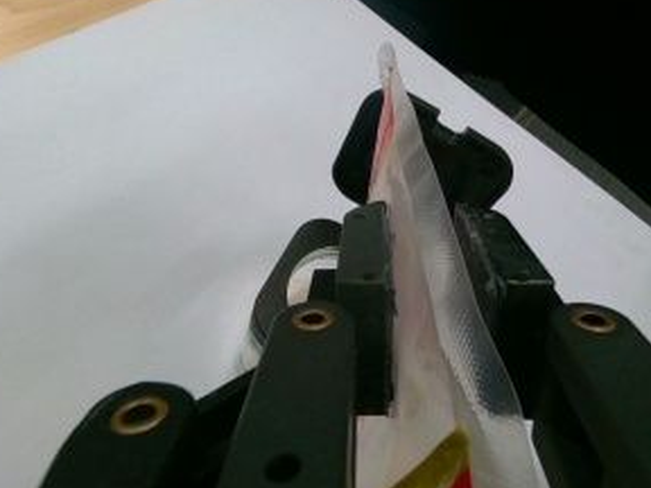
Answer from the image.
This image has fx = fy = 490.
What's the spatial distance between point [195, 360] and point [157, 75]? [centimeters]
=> approximately 21.6 centimeters
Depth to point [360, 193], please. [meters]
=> approximately 0.242 meters
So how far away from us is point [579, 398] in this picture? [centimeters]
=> approximately 6.0 centimeters
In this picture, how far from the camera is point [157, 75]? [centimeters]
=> approximately 37.5 centimeters
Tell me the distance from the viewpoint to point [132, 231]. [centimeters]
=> approximately 31.3 centimeters
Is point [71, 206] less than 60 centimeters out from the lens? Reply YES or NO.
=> YES
